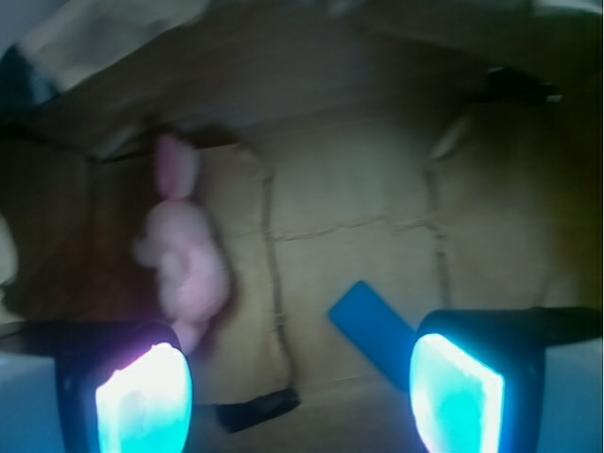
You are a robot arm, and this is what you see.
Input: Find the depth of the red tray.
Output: I can't find the red tray in this picture.
Input: How far away does the spot at pixel (403, 191) sit from the point where this was shot?
Output: Around 18.9 cm.
Input: At what distance from the camera does the spot at pixel (409, 242) appear?
Output: It's 18.8 cm away.
